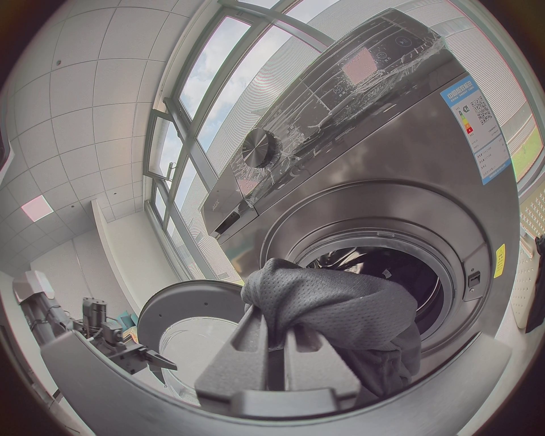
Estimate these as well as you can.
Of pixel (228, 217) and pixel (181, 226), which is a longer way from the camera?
pixel (181, 226)
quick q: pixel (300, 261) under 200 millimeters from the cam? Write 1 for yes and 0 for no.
0
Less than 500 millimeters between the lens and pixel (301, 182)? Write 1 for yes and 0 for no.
1
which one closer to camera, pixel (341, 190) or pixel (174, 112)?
pixel (341, 190)
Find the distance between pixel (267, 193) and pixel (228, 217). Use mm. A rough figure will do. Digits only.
120
